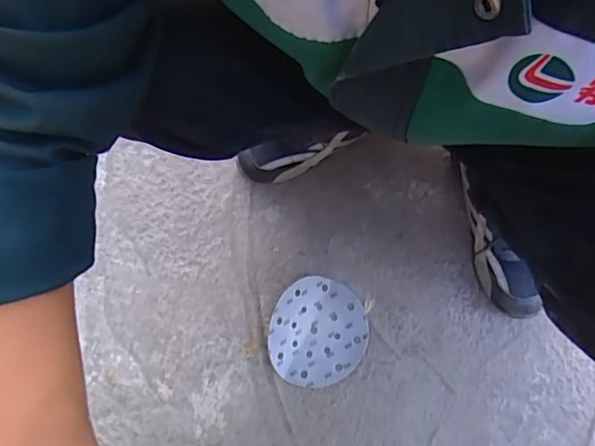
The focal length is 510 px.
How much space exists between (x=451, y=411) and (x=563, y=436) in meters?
0.148

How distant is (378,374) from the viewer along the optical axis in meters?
0.675

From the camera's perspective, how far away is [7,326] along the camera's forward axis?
0.296 meters

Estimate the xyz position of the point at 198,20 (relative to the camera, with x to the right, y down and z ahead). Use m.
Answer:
(-0.076, -0.156, 0.391)

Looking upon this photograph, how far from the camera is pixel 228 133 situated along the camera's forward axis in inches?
17.74

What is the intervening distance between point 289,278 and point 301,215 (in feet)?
0.311

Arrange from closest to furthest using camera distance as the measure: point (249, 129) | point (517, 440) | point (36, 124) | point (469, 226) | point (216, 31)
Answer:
1. point (36, 124)
2. point (216, 31)
3. point (249, 129)
4. point (517, 440)
5. point (469, 226)

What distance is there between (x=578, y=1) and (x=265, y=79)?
10.80 inches

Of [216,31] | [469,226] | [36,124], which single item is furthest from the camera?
[469,226]

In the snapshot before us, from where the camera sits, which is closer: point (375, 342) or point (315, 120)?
point (315, 120)

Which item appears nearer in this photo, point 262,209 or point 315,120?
point 315,120

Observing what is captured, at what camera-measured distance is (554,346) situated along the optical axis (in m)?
0.693

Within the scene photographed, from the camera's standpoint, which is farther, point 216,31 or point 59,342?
point 216,31

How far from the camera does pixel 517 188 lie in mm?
452

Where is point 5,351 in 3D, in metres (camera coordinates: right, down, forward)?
(-0.169, 0.074, 0.293)

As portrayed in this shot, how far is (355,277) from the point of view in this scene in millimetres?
712

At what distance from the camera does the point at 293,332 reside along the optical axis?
0.677 meters

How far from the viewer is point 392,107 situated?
0.328 m

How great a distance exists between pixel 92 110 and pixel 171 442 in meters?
0.475

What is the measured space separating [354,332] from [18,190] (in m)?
0.485

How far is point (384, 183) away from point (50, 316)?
53.8cm

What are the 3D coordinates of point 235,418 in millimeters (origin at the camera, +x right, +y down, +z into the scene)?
(-80, 253, 655)

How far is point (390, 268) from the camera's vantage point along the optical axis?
721 mm
